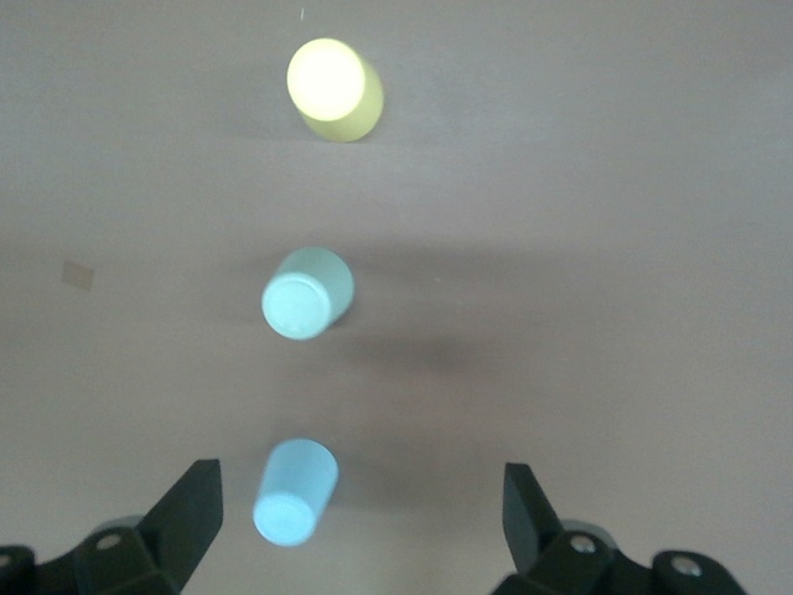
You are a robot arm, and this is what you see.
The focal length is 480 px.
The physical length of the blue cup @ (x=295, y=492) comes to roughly 10.3 centimetres.
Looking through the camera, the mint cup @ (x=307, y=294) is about 38.2 centimetres away.
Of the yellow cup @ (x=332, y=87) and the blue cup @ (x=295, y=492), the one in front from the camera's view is the yellow cup.
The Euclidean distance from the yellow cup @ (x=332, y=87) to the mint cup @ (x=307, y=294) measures 15.6 centimetres.
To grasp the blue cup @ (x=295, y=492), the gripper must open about 6.8 centimetres.
